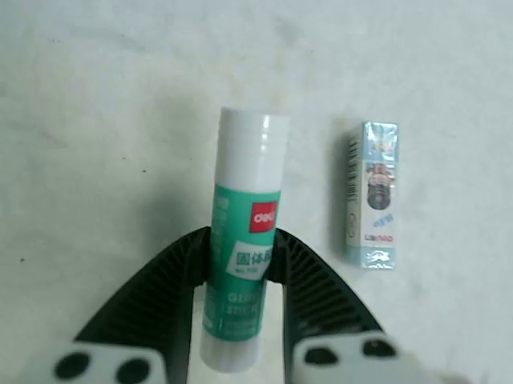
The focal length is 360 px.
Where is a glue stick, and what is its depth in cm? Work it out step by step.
Location: (247, 200)
Edge pixels: (210, 239), (272, 244)
Apparent size = sqrt((272 - 210)^2 + (244 - 239)^2) = 62 px
True size: about 2.0 cm
Depth = focal length * true size / apparent size = 360 * 2.0 / 62 = 11.6 cm
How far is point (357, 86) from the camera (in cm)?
16.5
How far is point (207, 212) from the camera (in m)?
0.15
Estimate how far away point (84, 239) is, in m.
0.14
